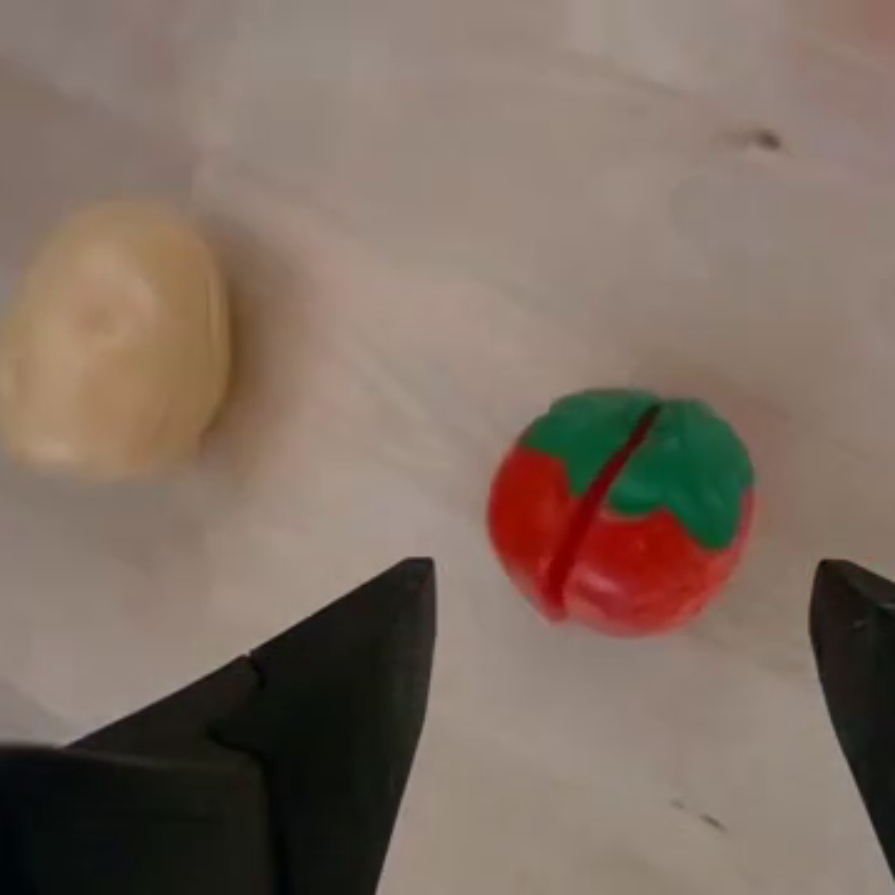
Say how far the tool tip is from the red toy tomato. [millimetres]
~18 mm
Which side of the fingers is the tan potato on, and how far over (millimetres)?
left: 94 mm
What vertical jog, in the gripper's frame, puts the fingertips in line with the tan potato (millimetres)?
up: 25 mm
